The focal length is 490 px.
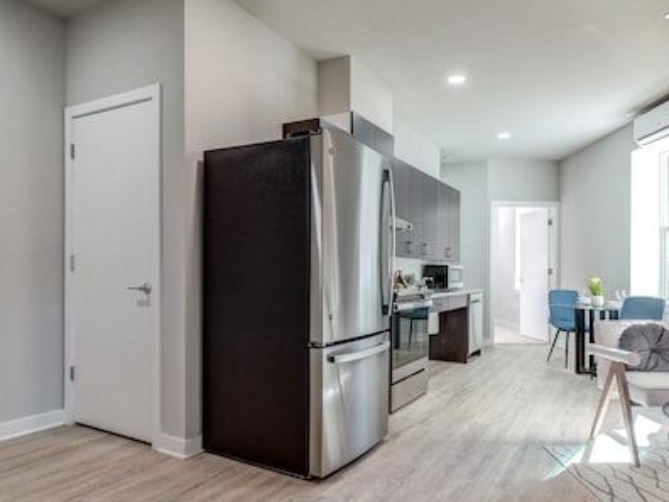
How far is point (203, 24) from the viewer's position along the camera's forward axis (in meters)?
3.01

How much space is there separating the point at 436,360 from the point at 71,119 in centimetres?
436

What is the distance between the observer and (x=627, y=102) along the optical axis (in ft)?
15.8

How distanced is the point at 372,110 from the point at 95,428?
3.21 m

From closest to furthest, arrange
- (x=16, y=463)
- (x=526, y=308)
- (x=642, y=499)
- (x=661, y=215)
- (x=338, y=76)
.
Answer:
(x=642, y=499)
(x=16, y=463)
(x=338, y=76)
(x=661, y=215)
(x=526, y=308)

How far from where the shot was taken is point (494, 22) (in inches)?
132

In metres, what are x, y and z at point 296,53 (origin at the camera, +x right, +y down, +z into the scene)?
(-0.27, -1.50, 3.83)

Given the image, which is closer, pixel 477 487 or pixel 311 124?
pixel 477 487

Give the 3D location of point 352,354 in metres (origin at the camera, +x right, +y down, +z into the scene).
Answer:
(0.11, 0.57, 2.64)

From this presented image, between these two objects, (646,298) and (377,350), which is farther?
(646,298)

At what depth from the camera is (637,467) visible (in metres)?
2.51

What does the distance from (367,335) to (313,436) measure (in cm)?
66

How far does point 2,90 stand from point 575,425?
4.31 m

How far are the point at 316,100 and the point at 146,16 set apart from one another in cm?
141

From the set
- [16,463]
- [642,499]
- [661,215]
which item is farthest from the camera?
[661,215]

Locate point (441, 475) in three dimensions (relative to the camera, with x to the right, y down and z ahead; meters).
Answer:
(0.57, 1.19, 2.49)

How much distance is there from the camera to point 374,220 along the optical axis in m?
2.90

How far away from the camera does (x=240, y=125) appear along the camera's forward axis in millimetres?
3246

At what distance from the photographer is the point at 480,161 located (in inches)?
292

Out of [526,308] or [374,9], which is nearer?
[374,9]

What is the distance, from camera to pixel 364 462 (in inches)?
107

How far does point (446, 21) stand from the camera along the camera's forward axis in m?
3.35

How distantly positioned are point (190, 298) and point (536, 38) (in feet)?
9.91
